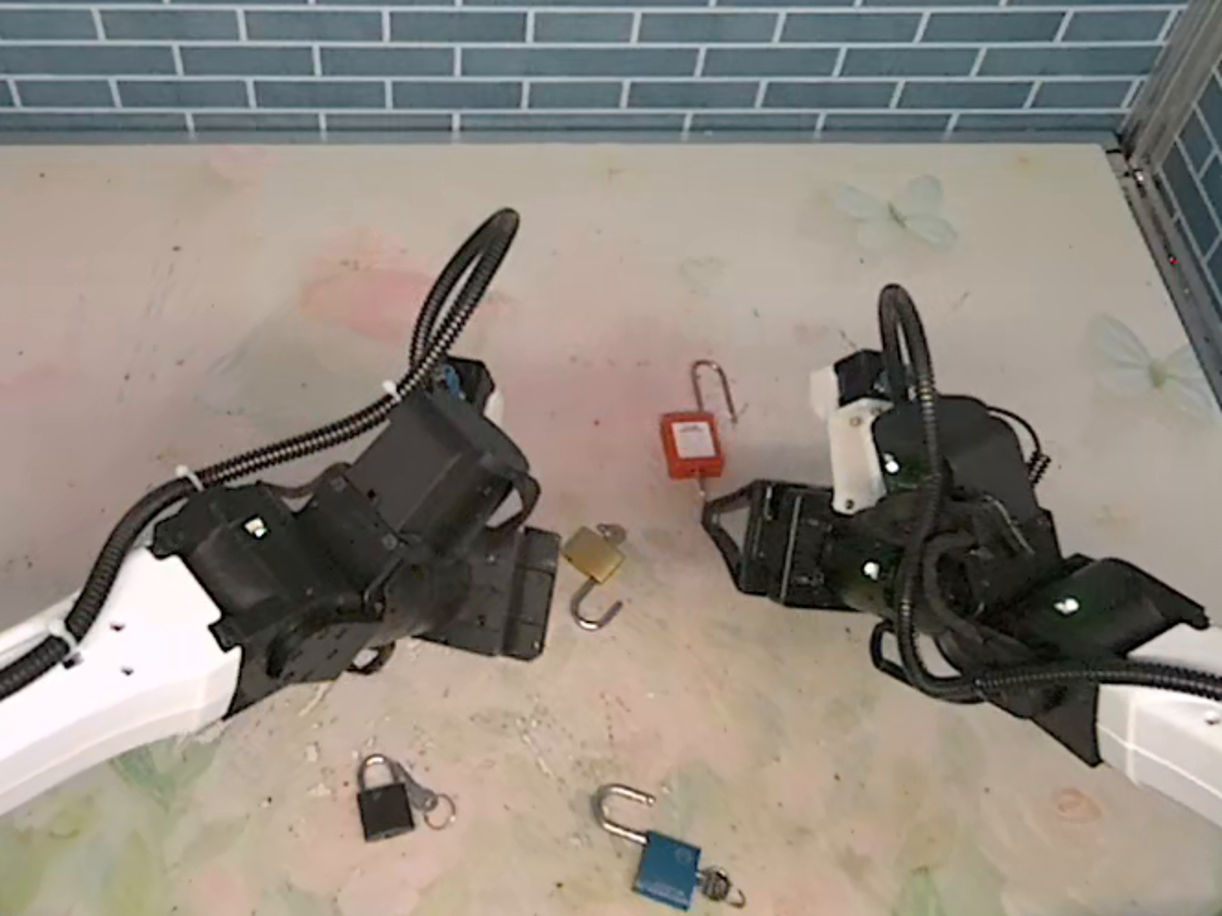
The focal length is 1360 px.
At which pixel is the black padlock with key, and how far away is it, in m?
(389, 802), 0.855 m
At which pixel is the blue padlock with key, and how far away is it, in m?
(673, 870), 0.829 m
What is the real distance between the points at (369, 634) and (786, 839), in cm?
41.7
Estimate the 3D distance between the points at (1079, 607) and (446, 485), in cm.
29.0
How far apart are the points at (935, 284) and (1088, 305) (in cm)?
12.3
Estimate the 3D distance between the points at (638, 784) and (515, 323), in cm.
37.6
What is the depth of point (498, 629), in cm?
69.4
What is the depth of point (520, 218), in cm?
64.8
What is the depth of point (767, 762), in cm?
88.4
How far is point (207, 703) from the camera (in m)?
0.528
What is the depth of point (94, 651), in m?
0.499
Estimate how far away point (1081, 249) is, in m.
1.179
